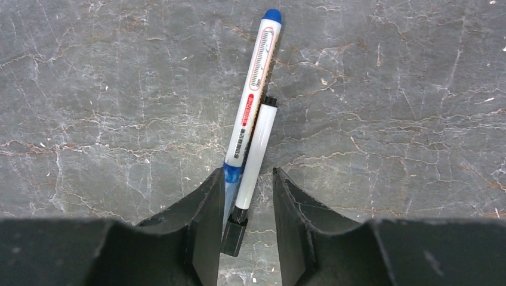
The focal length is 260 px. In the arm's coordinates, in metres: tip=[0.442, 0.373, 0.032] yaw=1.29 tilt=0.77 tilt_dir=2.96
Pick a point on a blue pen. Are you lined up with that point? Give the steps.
Blue pen: at (253, 78)
Spot straight below the gripper: (250, 169)
Offset right in the picture ≈ 0.002 m
Offset up in the picture ≈ 0.054 m
Picture right, in the arm's axes = (cos(yaw), sin(yaw)) = (cos(1.29), sin(1.29)) = (0.277, 0.961)
Picture up, in the arm's axes = (-sin(yaw), cos(yaw)) = (-0.961, 0.277)
Move = offset right × picture right + offset up × picture up = 0.002 × (0.277, 0.961) + 0.054 × (-0.961, 0.277) = (-0.051, 0.017) m
Target = tip + move = (0.442, 0.373) + (-0.051, 0.017) = (0.391, 0.390) m
Distance to move = √((-0.051)² + 0.017²) = 0.054 m
Lined up (within 0.02 m)? 0.054 ≥ 0.02, so no
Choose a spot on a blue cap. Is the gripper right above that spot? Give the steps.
Blue cap: at (230, 179)
Spot straight below the gripper: (250, 169)
Offset right in the picture ≈ -0.012 m
Offset up in the picture ≈ -0.008 m
Picture right, in the arm's axes = (cos(yaw), sin(yaw)) = (cos(1.29), sin(1.29)) = (0.277, 0.961)
Picture up, in the arm's axes = (-sin(yaw), cos(yaw)) = (-0.961, 0.277)
Move = offset right × picture right + offset up × picture up = -0.012 × (0.277, 0.961) + (-0.008) × (-0.961, 0.277) = (0.004, -0.014) m
Target = tip + move = (0.442, 0.373) + (0.004, -0.014) = (0.446, 0.359) m
Distance to move = √(0.004² + (-0.014)²) = 0.015 m
Lined up (within 0.02 m)? 0.015 < 0.02, so yes
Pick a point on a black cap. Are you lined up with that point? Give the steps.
Black cap: at (234, 235)
Spot straight below the gripper: (250, 169)
Offset right in the picture ≈ -0.010 m
Offset up in the picture ≈ -0.045 m
Picture right, in the arm's axes = (cos(yaw), sin(yaw)) = (cos(1.29), sin(1.29)) = (0.277, 0.961)
Picture up, in the arm's axes = (-sin(yaw), cos(yaw)) = (-0.961, 0.277)
Move = offset right × picture right + offset up × picture up = -0.010 × (0.277, 0.961) + (-0.045) × (-0.961, 0.277) = (0.040, -0.022) m
Target = tip + move = (0.442, 0.373) + (0.040, -0.022) = (0.482, 0.351) m
Distance to move = √(0.040² + (-0.022)²) = 0.046 m
Lined up (within 0.02 m)? 0.046 ≥ 0.02, so no
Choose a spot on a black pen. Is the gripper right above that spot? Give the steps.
Black pen: at (258, 143)
Spot straight below the gripper: (250, 169)
Offset right in the picture ≈ 0.005 m
Offset up in the picture ≈ 0.015 m
Picture right, in the arm's axes = (cos(yaw), sin(yaw)) = (cos(1.29), sin(1.29)) = (0.277, 0.961)
Picture up, in the arm's axes = (-sin(yaw), cos(yaw)) = (-0.961, 0.277)
Move = offset right × picture right + offset up × picture up = 0.005 × (0.277, 0.961) + 0.015 × (-0.961, 0.277) = (-0.013, 0.009) m
Target = tip + move = (0.442, 0.373) + (-0.013, 0.009) = (0.429, 0.382) m
Distance to move = √((-0.013)² + 0.009²) = 0.016 m
Lined up (within 0.02 m)? 0.016 < 0.02, so yes
